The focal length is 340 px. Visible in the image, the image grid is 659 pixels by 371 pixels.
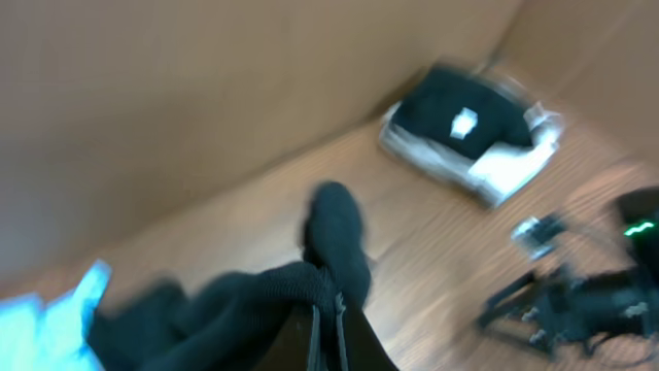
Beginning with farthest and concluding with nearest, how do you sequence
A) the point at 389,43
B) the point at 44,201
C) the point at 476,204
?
the point at 476,204 → the point at 389,43 → the point at 44,201

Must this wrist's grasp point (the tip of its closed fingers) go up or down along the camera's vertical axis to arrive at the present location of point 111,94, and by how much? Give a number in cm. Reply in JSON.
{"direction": "up", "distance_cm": 13.0}

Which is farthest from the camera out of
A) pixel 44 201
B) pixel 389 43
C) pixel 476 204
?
pixel 476 204

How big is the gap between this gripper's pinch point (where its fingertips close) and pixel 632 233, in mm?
336

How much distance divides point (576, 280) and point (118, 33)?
1.651 ft

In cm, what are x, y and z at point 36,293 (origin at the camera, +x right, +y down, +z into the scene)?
(-44.7, 16.2, 50.3)

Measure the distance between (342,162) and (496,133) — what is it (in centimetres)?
29.3

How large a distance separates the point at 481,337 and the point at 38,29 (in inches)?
25.79

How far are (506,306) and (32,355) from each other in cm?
61.0

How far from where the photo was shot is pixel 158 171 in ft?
1.588

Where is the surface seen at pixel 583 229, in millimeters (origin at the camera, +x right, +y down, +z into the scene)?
(502, 85, 659)

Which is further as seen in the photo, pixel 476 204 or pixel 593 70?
pixel 593 70

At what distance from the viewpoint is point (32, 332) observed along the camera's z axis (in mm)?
469

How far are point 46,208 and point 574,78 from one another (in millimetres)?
1058

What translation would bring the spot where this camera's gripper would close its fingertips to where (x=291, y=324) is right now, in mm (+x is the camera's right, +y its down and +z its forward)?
(-7, -4, -24)

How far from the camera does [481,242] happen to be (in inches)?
24.51

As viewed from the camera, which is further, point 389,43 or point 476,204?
point 476,204

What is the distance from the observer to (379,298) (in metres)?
0.551

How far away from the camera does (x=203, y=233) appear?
0.583 metres

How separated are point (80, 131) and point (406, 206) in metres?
0.519

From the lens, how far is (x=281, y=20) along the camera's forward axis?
1.352ft

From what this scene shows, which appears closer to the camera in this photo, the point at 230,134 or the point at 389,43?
the point at 230,134

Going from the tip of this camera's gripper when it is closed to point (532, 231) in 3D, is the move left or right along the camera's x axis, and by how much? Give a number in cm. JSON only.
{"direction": "right", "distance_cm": 21.5}

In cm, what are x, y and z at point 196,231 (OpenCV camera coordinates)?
(-23.6, 7.9, 58.4)

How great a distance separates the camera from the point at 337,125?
70.1cm

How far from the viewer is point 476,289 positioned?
57.3 cm

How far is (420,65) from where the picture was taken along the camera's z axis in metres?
0.725
